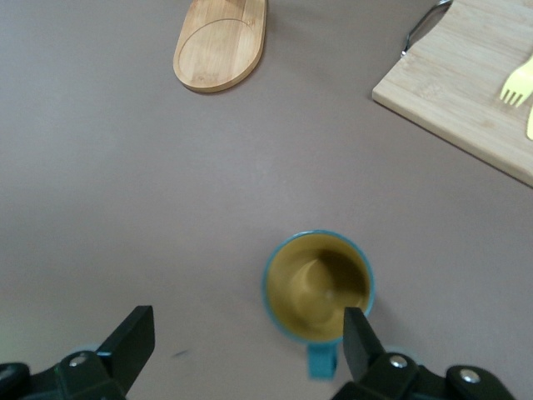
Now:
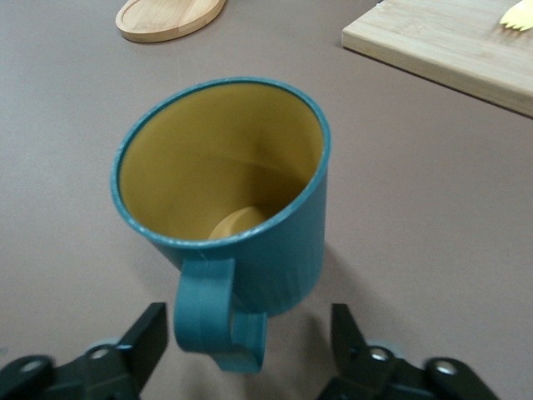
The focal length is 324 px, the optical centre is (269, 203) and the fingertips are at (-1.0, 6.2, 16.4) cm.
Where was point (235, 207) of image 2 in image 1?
[308, 261]
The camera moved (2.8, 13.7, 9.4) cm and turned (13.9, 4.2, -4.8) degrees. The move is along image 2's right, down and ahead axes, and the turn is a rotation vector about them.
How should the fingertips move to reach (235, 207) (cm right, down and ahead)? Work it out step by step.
Match in image 1: (308, 261)
Lens distortion: small
Corrected for the turn = (308, 261) rotated by (-13.9, -4.2, 4.8) degrees = (277, 349)
Shift in y = 349 − 207 = 142 px
Pixels from centre = 349 − 203 = 146 px
Depth = (focal length × move down − pixels from centre × move ahead) / shift = (324 × 13.7 − 146 × 9.4) / 142 = (4438.8 − 1372.4) / 142 = 3066.4 / 142 = 21.6 cm
Right of the camera = (x − centre x) × depth / focal length = (235 − 269) × 21.6 / 324 = -2.3 cm
Down from the camera = (y − centre y) × depth / focal length = (207 − 203) × 21.6 / 324 = 0.3 cm
Offset = (right, down, depth) − fingertips = (-2.3, 0.3, 21.6) − (-1.0, 6.2, 16.4) = (-1.3, -5.9, 5.2) cm
Between the fingers? no
